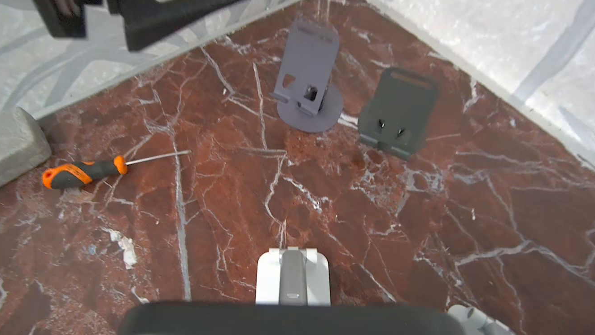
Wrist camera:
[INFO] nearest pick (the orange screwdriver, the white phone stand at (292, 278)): the white phone stand
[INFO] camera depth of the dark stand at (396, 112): 0.321 m
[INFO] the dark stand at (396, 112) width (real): 0.063 m
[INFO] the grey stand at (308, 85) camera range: 0.336 m
